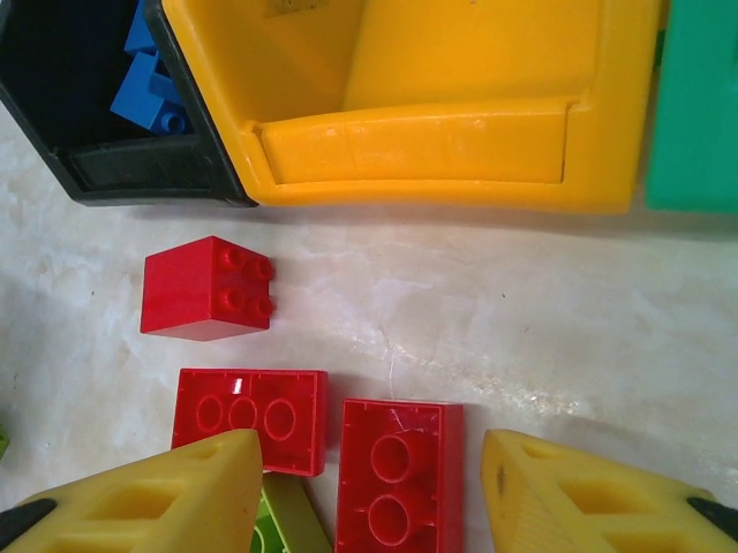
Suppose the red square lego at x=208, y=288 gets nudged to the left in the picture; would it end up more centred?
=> No.
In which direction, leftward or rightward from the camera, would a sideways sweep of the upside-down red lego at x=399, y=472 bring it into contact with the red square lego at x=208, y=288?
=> Leftward.
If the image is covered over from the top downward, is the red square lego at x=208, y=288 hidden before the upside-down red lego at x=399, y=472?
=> Yes.
